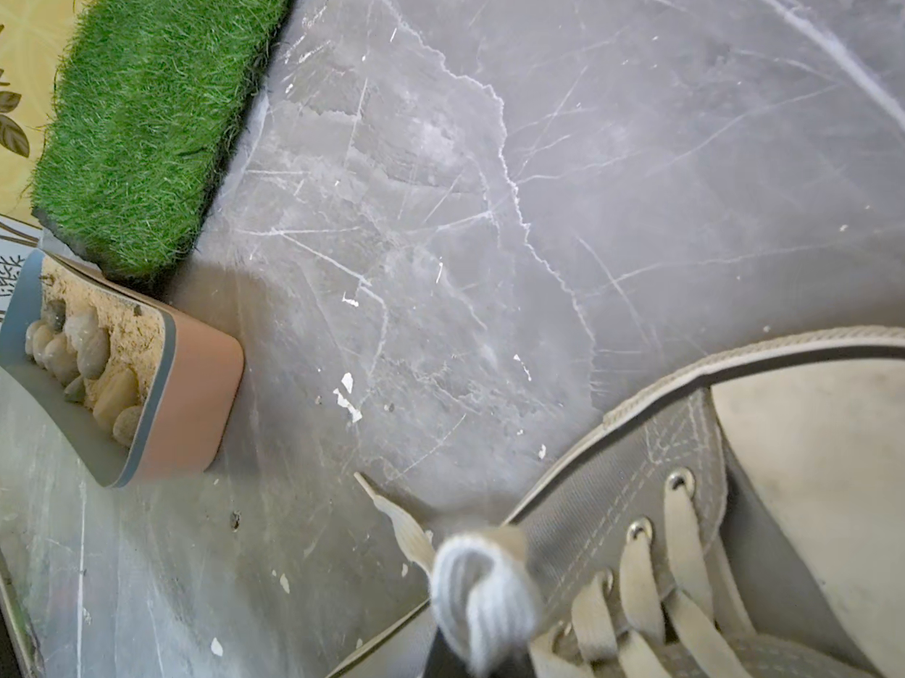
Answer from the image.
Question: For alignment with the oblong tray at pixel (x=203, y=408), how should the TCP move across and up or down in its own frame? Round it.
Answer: left: 6 in; down: 3 in

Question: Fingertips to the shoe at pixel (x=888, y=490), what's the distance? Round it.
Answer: about 3 in

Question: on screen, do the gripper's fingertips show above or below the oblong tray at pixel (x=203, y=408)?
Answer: below

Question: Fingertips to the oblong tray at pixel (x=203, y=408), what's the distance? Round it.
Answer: about 9 in

